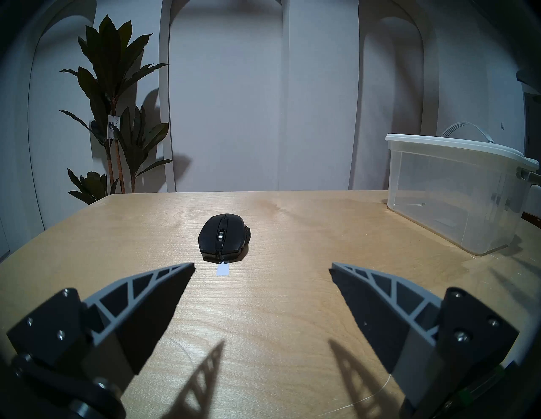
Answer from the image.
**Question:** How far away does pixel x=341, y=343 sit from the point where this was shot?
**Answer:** 147 millimeters

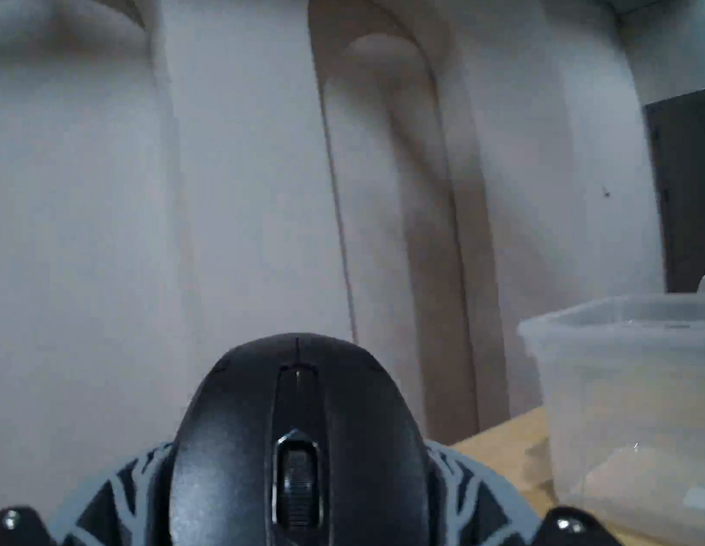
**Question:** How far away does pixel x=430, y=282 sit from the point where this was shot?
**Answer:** 1945 millimeters

